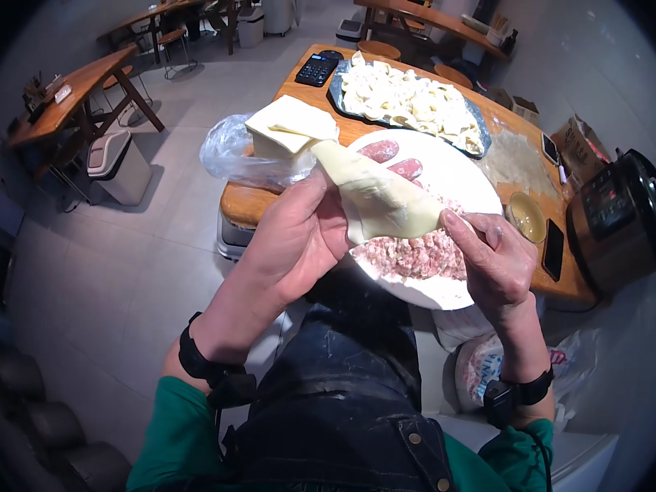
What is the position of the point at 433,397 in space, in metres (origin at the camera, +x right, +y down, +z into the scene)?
(0.502, 0.714, 0.967)

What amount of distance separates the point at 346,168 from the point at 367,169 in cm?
1.3

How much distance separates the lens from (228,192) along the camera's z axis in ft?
1.28

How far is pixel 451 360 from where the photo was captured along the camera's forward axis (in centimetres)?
99.6

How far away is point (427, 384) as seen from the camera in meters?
1.00

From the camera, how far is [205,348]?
20.4cm

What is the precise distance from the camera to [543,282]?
410 millimetres

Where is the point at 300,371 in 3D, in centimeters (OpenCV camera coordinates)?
(-4.7, 20.6, 38.0)

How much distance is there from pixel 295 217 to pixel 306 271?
0.162ft

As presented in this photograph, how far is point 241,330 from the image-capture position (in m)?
0.20

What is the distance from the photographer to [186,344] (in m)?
0.21

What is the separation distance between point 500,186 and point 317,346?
55.0 cm

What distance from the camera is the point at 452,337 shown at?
3.168 feet

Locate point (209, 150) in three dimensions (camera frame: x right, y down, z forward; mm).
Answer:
(-225, -184, 419)

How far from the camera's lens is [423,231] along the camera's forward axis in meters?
0.17

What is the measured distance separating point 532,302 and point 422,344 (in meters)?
0.98
